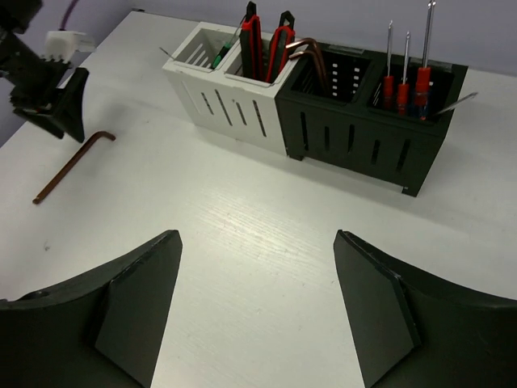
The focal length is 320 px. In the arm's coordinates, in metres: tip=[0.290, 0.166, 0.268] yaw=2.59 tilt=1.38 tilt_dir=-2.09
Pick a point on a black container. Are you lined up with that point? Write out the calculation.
Black container: pixel (343, 129)
Spot straight below the gripper: (302, 320)
Offset right in the picture ≈ 0.071 m
Offset up in the picture ≈ 0.194 m
Picture right, in the arm's axes = (cos(yaw), sin(yaw)) = (cos(2.59), sin(2.59)) = (-0.852, 0.524)
Picture up, in the arm's axes = (-sin(yaw), cos(yaw)) = (-0.524, -0.852)
Move = offset right × picture right + offset up × picture up = 0.071 × (-0.852, 0.524) + 0.194 × (-0.524, -0.852) = (-0.162, -0.128) m
Goal = tip + move = (0.290, 0.166) + (-0.162, -0.128) = (0.128, 0.038) m
Length of the move = √((-0.162)² + (-0.128)²) = 0.206 m
Lined up (within 0.02 m)? 0.206 ≥ 0.02, so no
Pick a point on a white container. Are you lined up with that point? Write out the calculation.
White container: pixel (230, 104)
Spot straight below the gripper: (302, 320)
Offset right in the picture ≈ -0.074 m
Offset up in the picture ≈ 0.274 m
Picture right, in the arm's axes = (cos(yaw), sin(yaw)) = (cos(2.59), sin(2.59)) = (-0.852, 0.524)
Picture up, in the arm's axes = (-sin(yaw), cos(yaw)) = (-0.524, -0.852)
Move = offset right × picture right + offset up × picture up = -0.074 × (-0.852, 0.524) + 0.274 × (-0.524, -0.852) = (-0.081, -0.272) m
Goal = tip + move = (0.290, 0.166) + (-0.081, -0.272) = (0.209, -0.106) m
Length of the move = √((-0.081)² + (-0.272)²) = 0.284 m
Lined up (within 0.02 m)? 0.284 ≥ 0.02, so no
